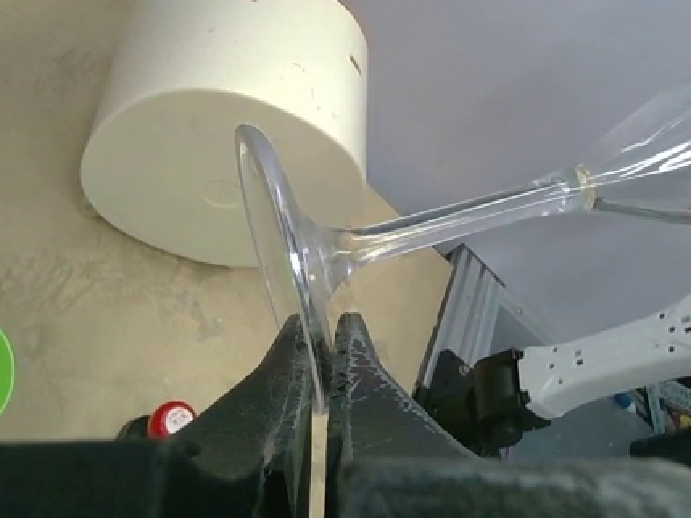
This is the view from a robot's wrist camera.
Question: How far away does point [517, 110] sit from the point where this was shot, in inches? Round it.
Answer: Close to 31 in.

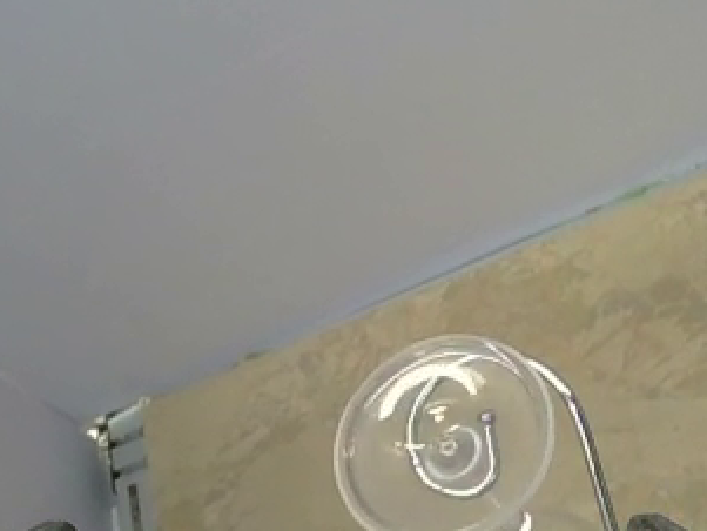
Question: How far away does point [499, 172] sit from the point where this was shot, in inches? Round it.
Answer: Close to 27 in.

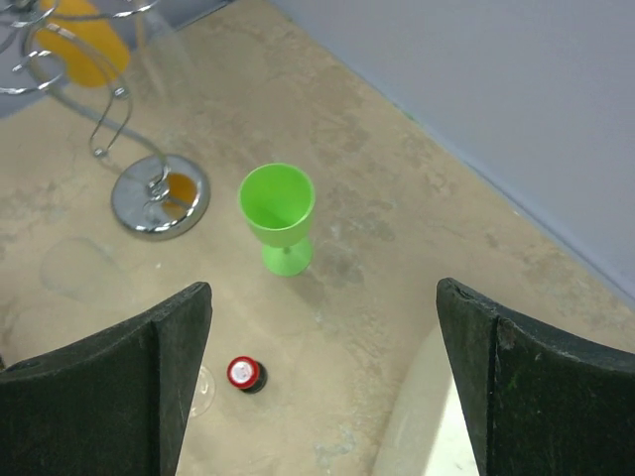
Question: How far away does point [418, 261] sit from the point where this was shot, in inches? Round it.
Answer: Close to 23 in.

